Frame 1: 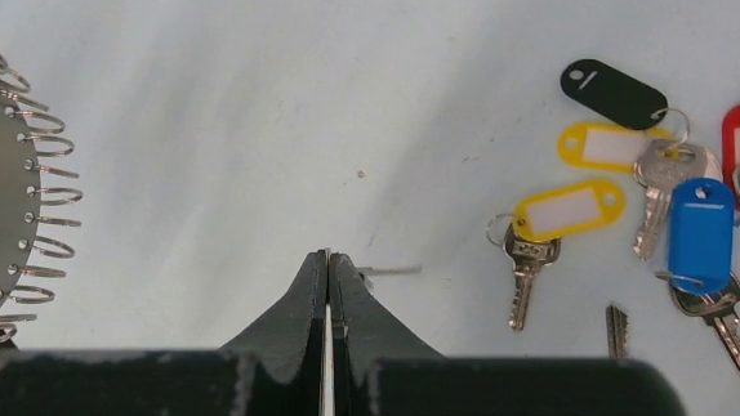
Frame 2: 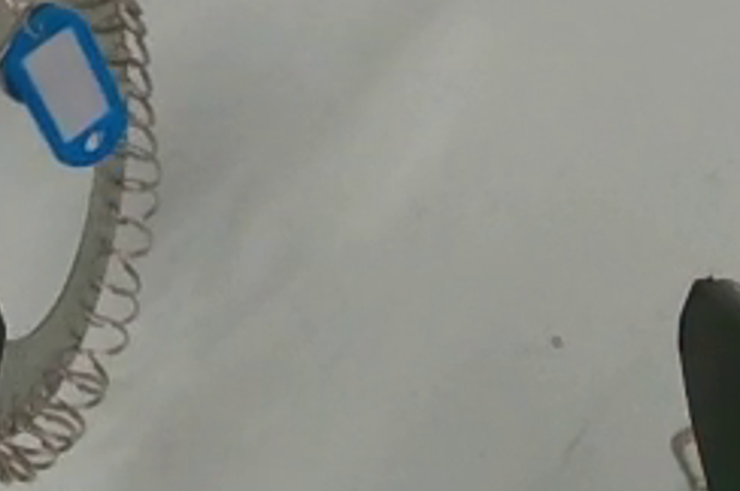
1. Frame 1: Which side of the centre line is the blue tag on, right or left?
right
